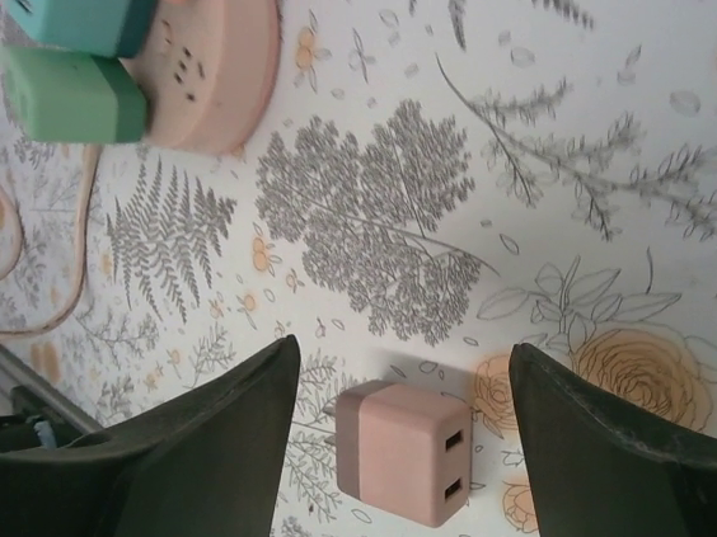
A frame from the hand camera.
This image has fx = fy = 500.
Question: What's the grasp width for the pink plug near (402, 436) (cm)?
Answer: about 4.9 cm

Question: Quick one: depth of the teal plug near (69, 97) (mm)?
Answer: about 210 mm

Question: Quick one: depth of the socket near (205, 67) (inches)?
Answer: about 8.4 in

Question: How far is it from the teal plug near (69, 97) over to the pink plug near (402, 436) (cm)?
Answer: about 19.8 cm

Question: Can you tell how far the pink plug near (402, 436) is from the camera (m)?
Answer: about 0.167 m

